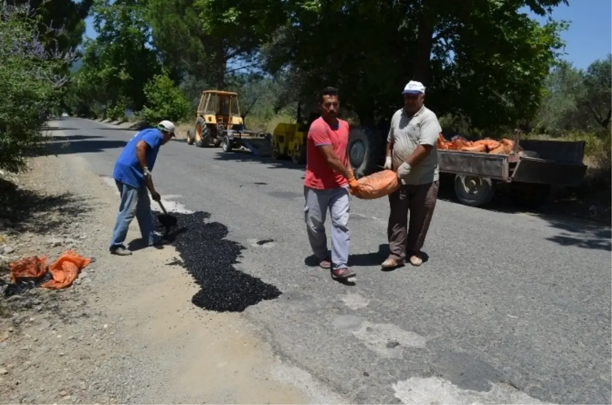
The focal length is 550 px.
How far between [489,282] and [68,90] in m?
17.0

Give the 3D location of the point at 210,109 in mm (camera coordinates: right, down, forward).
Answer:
(-4232, -4108, 24188)

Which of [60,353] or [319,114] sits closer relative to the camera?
[60,353]

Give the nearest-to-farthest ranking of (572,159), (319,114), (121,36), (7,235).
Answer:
(7,235) → (572,159) → (319,114) → (121,36)

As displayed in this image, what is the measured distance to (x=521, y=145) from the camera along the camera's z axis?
11.0 meters

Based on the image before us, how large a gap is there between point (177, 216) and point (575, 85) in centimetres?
3462

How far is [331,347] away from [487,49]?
12287 millimetres

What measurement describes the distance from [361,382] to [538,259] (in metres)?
3.69

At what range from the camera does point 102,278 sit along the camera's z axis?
5.59m

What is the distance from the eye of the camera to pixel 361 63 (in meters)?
15.1

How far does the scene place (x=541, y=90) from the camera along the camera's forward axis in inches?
653

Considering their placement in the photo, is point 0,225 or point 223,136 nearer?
point 0,225

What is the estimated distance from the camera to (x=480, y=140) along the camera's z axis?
10945 millimetres

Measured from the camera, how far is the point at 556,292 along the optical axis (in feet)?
16.8

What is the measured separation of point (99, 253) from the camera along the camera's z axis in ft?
21.1

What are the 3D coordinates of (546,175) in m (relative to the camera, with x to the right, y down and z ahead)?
(4.20, -0.46, 9.52)

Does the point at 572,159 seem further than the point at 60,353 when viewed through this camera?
Yes

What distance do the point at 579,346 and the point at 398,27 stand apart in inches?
511

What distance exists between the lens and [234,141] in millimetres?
21297

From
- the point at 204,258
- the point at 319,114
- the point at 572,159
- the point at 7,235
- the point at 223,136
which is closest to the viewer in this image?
the point at 204,258

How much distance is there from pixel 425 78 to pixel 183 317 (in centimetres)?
1163

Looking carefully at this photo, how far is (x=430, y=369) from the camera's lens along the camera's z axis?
3.62 metres

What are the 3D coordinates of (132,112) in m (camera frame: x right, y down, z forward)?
(-16.49, -8.60, 52.06)
